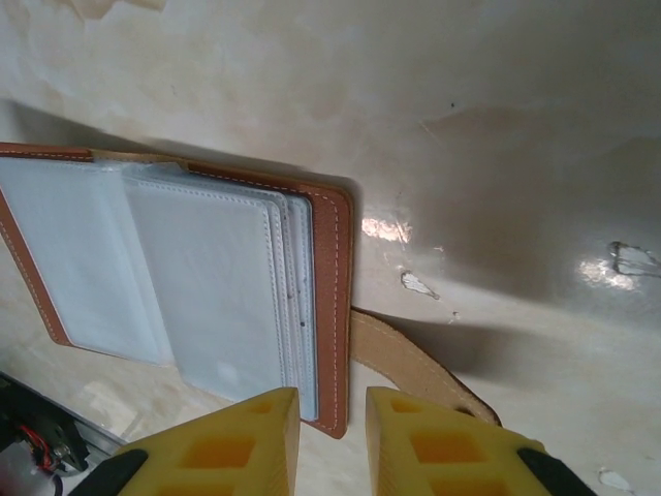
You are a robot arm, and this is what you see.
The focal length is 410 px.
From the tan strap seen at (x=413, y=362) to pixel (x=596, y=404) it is 2.0 inches.
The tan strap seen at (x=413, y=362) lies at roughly 4.9 inches from the camera.
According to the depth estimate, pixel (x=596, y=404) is 4.3 inches from the camera.
